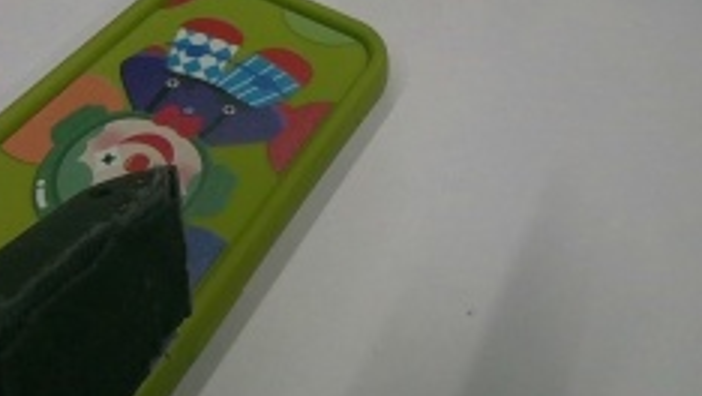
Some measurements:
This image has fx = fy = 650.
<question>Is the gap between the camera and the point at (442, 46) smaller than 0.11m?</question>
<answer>no</answer>
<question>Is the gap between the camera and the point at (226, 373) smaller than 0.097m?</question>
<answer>no</answer>
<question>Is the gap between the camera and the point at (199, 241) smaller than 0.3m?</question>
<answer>yes</answer>
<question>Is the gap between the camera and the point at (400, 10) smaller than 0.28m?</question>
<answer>yes</answer>
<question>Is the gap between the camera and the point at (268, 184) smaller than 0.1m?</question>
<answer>no</answer>
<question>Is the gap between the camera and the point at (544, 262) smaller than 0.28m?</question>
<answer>yes</answer>
